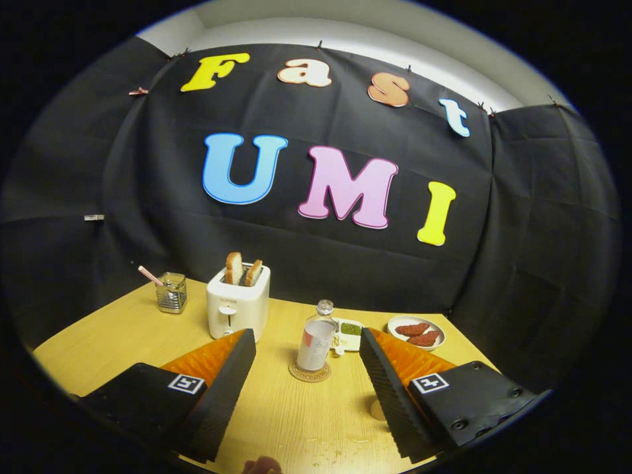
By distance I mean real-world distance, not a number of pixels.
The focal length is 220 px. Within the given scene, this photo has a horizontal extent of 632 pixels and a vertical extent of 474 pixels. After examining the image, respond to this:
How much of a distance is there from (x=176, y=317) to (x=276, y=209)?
516mm

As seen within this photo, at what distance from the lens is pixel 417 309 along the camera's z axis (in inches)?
35.25

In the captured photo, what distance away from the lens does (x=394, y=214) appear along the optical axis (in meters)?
0.804

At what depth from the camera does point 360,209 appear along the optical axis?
77.8 centimetres

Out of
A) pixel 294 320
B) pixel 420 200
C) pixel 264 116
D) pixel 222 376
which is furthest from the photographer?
pixel 420 200

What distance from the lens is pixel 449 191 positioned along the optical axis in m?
0.834

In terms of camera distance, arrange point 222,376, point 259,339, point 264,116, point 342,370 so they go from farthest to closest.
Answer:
point 264,116, point 259,339, point 342,370, point 222,376

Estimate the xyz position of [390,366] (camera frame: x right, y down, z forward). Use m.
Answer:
(0.038, 0.075, 0.086)

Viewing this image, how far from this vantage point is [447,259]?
881mm

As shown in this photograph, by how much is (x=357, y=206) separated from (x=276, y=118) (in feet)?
1.641

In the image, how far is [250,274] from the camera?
46.7cm

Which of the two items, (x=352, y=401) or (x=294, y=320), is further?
(x=294, y=320)

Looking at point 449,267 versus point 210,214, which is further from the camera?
point 449,267

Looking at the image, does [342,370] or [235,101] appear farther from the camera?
[235,101]

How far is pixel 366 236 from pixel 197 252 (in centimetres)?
63.7

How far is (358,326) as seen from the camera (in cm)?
57.0

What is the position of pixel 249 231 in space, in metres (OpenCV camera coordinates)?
(-0.238, -0.024, 0.743)

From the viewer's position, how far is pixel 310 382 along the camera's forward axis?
0.332 m

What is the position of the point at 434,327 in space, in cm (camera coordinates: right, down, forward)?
(39.5, 33.7, 57.3)

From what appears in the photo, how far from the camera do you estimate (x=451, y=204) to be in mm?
844

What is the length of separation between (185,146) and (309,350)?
87.0 centimetres

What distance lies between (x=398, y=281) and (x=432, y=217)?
34.9 centimetres

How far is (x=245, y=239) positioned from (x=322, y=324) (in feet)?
1.670
